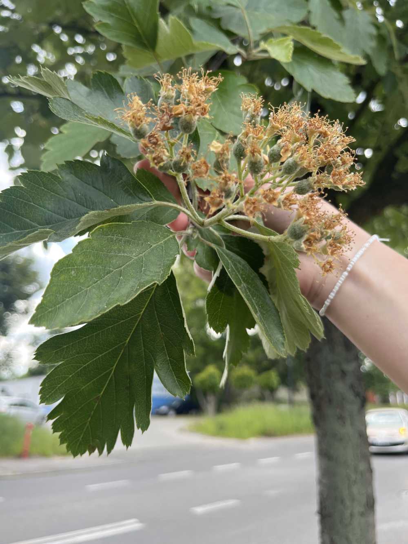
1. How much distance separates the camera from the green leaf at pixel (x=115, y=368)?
about 0.40 metres
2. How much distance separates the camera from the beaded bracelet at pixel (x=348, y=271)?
about 0.49 metres
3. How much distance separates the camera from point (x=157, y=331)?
about 0.40 metres
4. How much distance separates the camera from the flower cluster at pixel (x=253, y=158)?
about 0.37 metres
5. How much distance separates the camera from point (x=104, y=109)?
about 0.42 metres
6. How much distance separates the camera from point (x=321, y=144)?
about 0.38 metres
